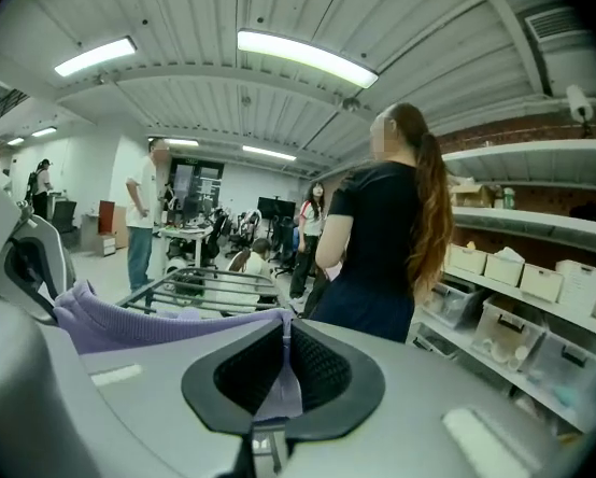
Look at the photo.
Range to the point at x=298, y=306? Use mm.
2082 mm
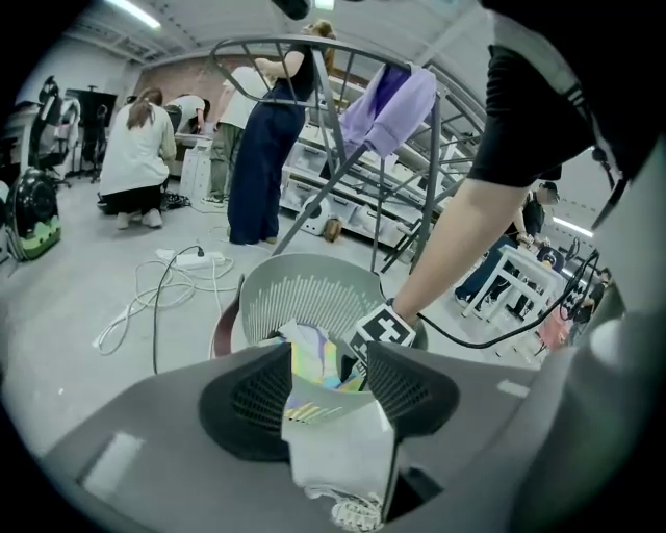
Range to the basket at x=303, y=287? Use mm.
413 mm
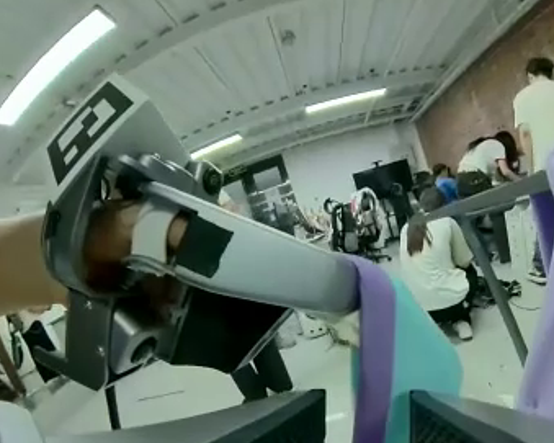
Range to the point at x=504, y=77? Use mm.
1973 mm
